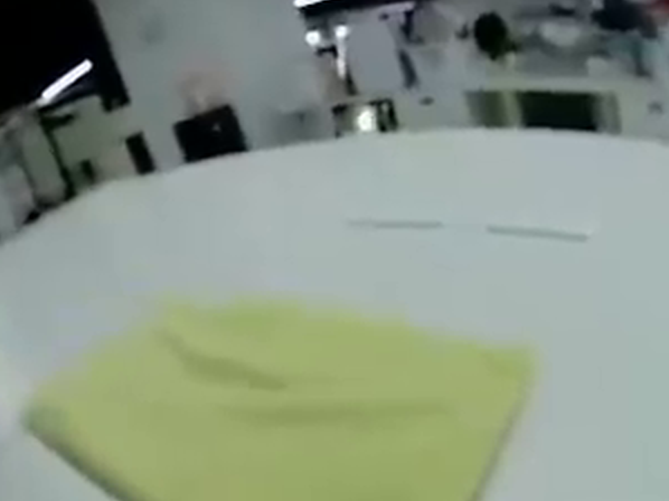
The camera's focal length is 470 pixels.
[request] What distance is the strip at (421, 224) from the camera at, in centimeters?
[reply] Along the camera's viewing axis, the strip at (421, 224) is 56.5 cm out.
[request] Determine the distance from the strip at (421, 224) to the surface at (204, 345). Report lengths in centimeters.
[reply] The real-world distance between the strip at (421, 224) and the surface at (204, 345) is approximately 30.2 cm.
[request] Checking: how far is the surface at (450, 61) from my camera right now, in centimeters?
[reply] Relative to the camera, the surface at (450, 61) sits at a depth of 235.3 cm.
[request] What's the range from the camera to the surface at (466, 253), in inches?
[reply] The camera is separated from the surface at (466, 253) by 18.4 in.
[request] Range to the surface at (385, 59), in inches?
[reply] From the viewpoint of this photo, the surface at (385, 59) is 95.8 in away.
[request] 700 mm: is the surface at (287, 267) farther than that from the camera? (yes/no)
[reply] No.
